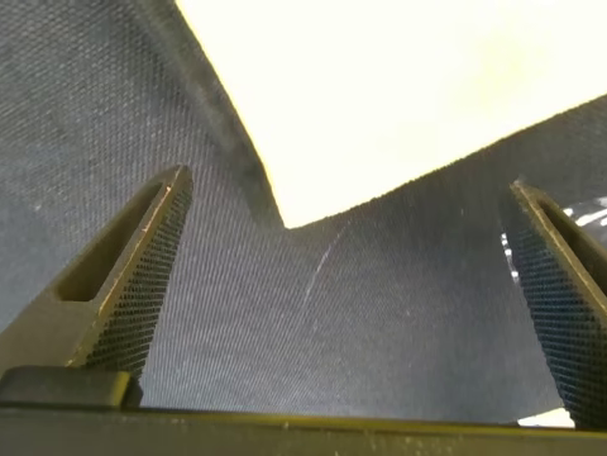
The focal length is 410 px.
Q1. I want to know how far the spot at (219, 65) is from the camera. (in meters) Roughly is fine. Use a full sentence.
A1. From the lens, the spot at (219, 65) is about 0.12m away.

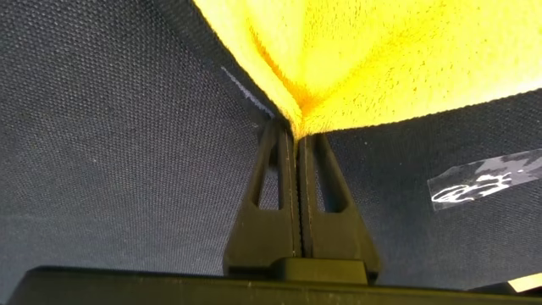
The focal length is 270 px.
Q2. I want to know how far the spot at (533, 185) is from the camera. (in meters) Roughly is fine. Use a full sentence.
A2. From the lens, the spot at (533, 185) is about 0.15m away.

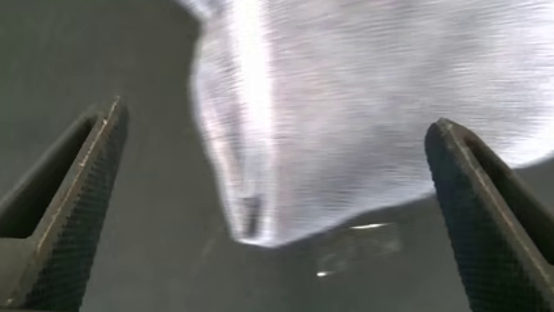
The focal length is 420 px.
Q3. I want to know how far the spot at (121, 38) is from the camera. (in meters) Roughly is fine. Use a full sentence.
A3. From the lens, the spot at (121, 38) is about 0.24m away.

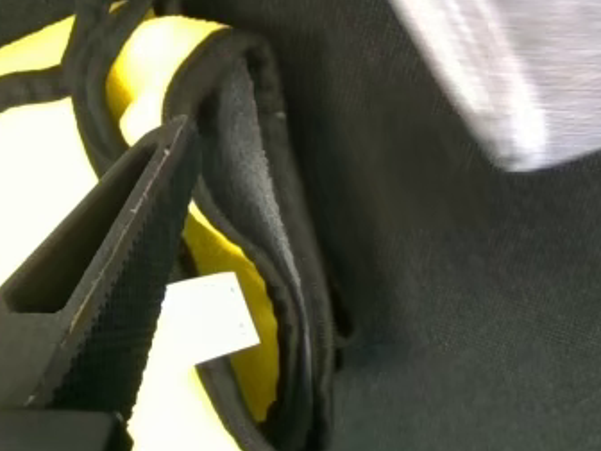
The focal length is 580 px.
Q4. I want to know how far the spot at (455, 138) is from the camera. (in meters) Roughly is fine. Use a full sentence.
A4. From the lens, the spot at (455, 138) is about 0.20m away.

